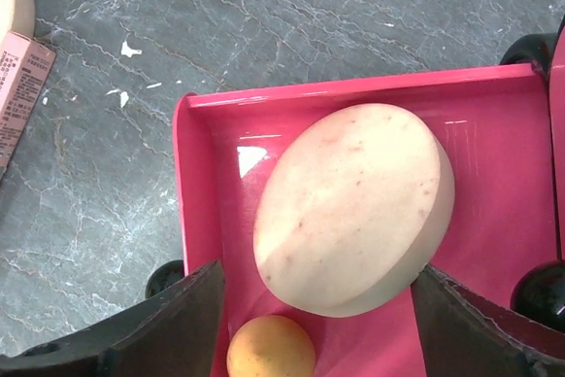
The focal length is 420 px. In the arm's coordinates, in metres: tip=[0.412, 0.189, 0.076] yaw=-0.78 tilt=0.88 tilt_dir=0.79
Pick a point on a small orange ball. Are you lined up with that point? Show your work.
Small orange ball: at (271, 359)
Spot straight below the gripper: (316, 269)
Gap right in the image ≈ -0.019 m
Gap up in the image ≈ -0.039 m
Image right, in the arm's axes = (cos(yaw), sin(yaw)) = (cos(-0.78), sin(-0.78)) = (0.711, -0.703)
Image up, in the arm's axes = (-sin(yaw), cos(yaw)) = (0.703, 0.711)
Move = gap right · image right + gap up · image up = -0.019 · (0.711, -0.703) + (-0.039) · (0.703, 0.711) = (-0.041, -0.014) m
Goal = tip + move = (0.412, 0.189) + (-0.041, -0.014) = (0.371, 0.175) m
Length of the move = √((-0.041)² + (-0.014)²) = 0.043 m
Lined up (within 0.02 m)? 0.043 ≥ 0.02, so no
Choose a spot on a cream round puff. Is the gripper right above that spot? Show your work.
Cream round puff: at (353, 210)
Spot straight below the gripper: (316, 269)
Gap right in the image ≈ 0.014 m
Gap up in the image ≈ 0.020 m
Image right, in the arm's axes = (cos(yaw), sin(yaw)) = (cos(-0.78), sin(-0.78)) = (0.711, -0.703)
Image up, in the arm's axes = (-sin(yaw), cos(yaw)) = (0.703, 0.711)
Move = gap right · image right + gap up · image up = 0.014 · (0.711, -0.703) + 0.020 · (0.703, 0.711) = (0.024, 0.004) m
Goal = tip + move = (0.412, 0.189) + (0.024, 0.004) = (0.436, 0.193) m
Length of the move = √(0.024² + 0.004²) = 0.024 m
Lined up (within 0.02 m)? 0.024 ≥ 0.02, so no
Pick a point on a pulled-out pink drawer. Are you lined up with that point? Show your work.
Pulled-out pink drawer: at (494, 183)
Spot straight below the gripper: (316, 269)
Gap right in the image ≈ 0.085 m
Gap up in the image ≈ 0.035 m
Image right, in the arm's axes = (cos(yaw), sin(yaw)) = (cos(-0.78), sin(-0.78)) = (0.711, -0.703)
Image up, in the arm's axes = (-sin(yaw), cos(yaw)) = (0.703, 0.711)
Move = gap right · image right + gap up · image up = 0.085 · (0.711, -0.703) + 0.035 · (0.703, 0.711) = (0.085, -0.035) m
Goal = tip + move = (0.412, 0.189) + (0.085, -0.035) = (0.497, 0.154) m
Length of the move = √(0.085² + (-0.035)²) = 0.092 m
Lined up (within 0.02 m)? 0.092 ≥ 0.02, so no
